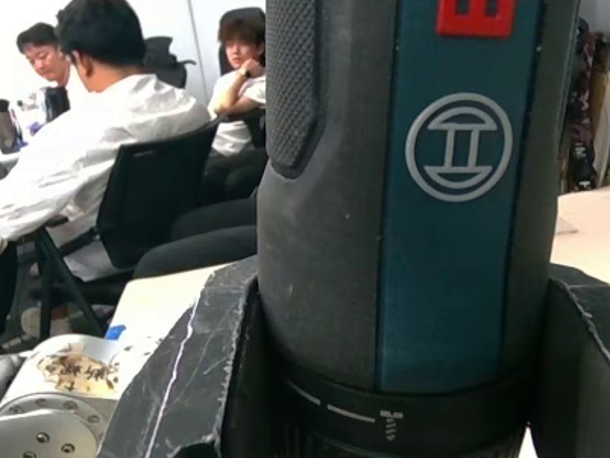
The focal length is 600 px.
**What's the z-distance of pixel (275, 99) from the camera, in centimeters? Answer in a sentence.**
The camera is separated from pixel (275, 99) by 6.6 cm.

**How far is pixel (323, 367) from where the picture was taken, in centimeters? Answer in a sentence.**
The estimated depth of pixel (323, 367) from the camera is 7.2 cm.

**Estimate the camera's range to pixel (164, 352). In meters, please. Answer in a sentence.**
The range from the camera to pixel (164, 352) is 0.068 m.

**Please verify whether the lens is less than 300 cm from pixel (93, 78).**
yes

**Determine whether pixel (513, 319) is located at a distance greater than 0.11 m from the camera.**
no

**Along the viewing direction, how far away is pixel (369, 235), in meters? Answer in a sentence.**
The camera sees pixel (369, 235) at a depth of 0.064 m.

